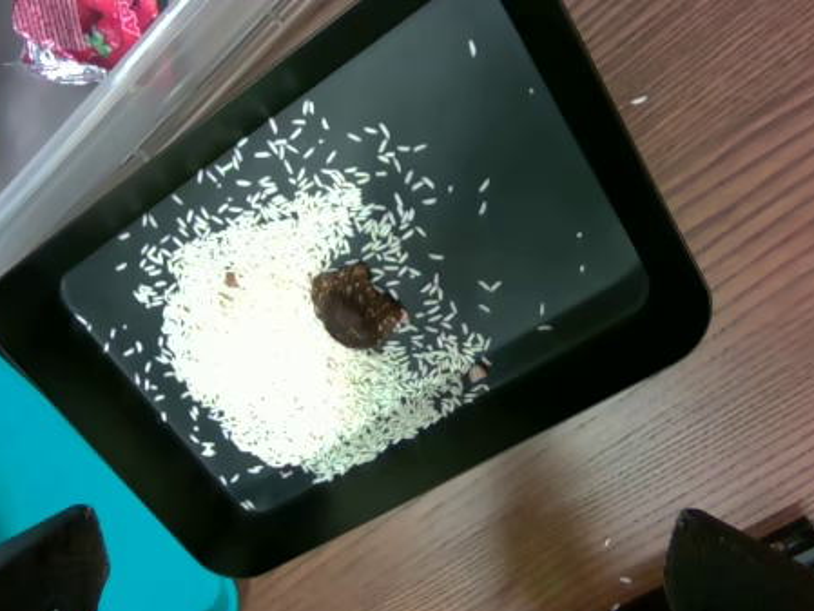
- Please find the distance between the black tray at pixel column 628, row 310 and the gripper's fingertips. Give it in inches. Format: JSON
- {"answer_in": 8.7}
